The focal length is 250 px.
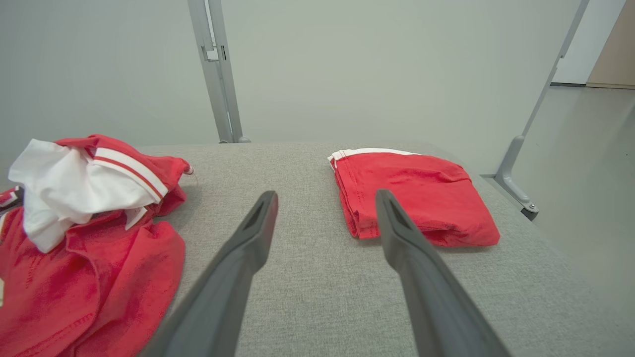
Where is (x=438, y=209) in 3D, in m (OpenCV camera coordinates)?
(0.128, 0.034, 0.255)

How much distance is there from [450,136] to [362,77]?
354 mm

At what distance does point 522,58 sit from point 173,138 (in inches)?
40.20

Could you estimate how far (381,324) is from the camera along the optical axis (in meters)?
0.192

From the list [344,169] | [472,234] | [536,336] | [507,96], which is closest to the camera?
[536,336]

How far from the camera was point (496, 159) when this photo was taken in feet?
2.769

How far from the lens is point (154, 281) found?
193mm

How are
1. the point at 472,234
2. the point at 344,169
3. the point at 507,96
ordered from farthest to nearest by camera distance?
the point at 507,96
the point at 344,169
the point at 472,234

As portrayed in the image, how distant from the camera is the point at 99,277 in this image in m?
0.158

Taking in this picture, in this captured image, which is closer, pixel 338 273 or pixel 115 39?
pixel 338 273

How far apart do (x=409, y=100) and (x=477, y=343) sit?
73.3 cm

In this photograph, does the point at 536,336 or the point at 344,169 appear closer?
the point at 536,336

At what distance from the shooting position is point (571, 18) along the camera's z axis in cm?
60.3

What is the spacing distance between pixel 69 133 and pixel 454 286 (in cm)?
98.3

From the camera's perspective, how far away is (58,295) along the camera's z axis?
0.527 feet

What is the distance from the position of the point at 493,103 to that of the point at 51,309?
967mm

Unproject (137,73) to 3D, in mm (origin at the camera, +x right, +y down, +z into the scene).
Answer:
(-455, -267, 611)

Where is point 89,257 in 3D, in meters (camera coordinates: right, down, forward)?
(-0.160, 0.056, 0.167)

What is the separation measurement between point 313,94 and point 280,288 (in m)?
0.559

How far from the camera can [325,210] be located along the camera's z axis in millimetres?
292

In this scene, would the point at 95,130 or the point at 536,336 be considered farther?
the point at 95,130

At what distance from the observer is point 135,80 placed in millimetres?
620

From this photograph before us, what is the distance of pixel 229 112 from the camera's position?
27.04 inches
